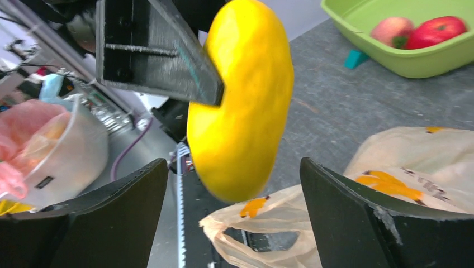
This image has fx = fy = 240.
Sliding the yellow fruit at column 236, row 129 over to the plastic bag at column 274, row 214 would move it in the image in this vertical direction: down.
To align with the gripper, the plastic bag at column 274, row 214 must be shifted in the image frame to the left.
the plastic bag at column 274, row 214 is the destination; in depth from the camera, the yellow fruit at column 236, row 129 goes farther
